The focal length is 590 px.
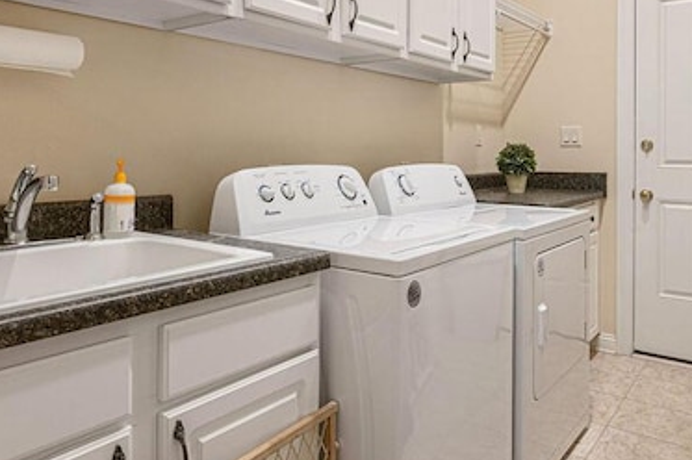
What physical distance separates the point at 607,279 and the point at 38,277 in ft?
9.85

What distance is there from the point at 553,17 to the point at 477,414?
2.69 meters

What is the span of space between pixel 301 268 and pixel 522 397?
3.15 feet

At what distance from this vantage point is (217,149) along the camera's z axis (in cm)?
187

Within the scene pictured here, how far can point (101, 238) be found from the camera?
146cm

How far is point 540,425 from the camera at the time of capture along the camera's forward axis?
1977 mm

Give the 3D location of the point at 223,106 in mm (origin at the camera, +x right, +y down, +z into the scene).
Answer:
(-394, -399, 1876)

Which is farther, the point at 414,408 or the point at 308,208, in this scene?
the point at 308,208

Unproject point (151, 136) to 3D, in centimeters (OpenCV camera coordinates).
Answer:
(-56, -27, 168)

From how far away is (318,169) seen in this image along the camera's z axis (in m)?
1.93

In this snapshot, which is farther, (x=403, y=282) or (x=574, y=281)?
(x=574, y=281)

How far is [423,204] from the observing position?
2.34m

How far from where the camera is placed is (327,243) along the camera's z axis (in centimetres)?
151

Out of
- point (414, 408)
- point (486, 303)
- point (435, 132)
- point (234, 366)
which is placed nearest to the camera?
point (234, 366)

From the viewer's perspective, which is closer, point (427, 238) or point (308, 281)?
point (308, 281)

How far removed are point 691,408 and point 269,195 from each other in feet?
7.17

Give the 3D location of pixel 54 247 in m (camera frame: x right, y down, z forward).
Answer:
(-0.66, 0.04, 1.35)

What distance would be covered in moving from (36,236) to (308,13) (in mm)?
953

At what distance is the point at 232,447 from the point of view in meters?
1.16

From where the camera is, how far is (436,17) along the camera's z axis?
2.27m

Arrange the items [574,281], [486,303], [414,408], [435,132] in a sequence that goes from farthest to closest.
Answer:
[435,132] > [574,281] > [486,303] > [414,408]

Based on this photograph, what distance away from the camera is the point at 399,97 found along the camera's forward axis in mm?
2684

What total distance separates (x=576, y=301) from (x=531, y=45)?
1.97m
